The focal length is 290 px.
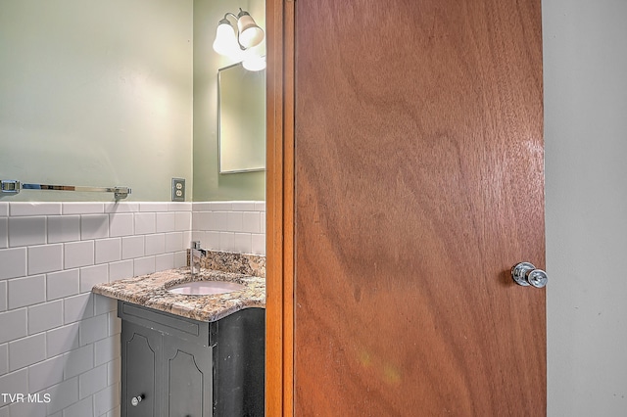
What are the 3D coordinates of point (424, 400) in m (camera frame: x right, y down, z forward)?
(0.25, 0.43, 0.65)

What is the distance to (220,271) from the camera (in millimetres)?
1465

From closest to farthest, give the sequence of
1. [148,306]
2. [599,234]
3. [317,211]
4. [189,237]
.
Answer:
[317,211], [599,234], [148,306], [189,237]

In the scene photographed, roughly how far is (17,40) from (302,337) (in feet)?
4.64

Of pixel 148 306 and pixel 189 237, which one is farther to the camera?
pixel 189 237

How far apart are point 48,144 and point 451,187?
1411mm

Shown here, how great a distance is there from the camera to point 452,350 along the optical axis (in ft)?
2.15

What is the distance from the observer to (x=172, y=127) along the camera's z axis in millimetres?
1515

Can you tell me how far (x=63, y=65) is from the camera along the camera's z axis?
1.13m

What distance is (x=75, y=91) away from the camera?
1166 millimetres

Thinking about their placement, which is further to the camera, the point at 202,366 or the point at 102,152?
the point at 102,152

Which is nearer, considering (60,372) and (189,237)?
(60,372)

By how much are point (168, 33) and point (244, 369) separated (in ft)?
5.38

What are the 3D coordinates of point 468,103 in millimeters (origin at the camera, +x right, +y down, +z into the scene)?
(353, -240, 655)

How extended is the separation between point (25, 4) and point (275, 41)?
3.68ft

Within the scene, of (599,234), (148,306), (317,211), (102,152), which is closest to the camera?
(317,211)

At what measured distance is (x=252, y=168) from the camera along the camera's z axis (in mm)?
1411

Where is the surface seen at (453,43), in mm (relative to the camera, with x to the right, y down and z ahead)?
(314, -371, 646)

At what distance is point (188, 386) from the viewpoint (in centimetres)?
98

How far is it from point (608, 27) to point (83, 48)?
1.86 m

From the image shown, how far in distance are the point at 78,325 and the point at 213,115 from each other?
112cm

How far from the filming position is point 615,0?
33.7 inches

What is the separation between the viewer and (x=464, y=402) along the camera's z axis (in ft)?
2.19
